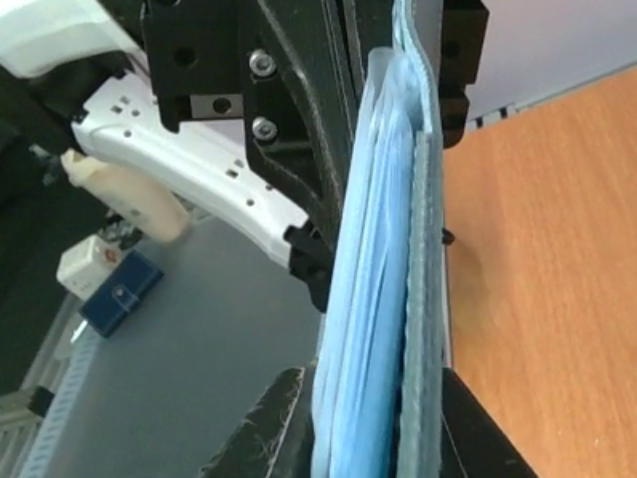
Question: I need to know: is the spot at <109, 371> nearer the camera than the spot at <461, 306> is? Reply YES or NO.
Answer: NO

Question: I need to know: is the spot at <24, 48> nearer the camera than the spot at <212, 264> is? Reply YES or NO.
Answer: YES

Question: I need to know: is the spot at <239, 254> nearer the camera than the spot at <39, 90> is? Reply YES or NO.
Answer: NO

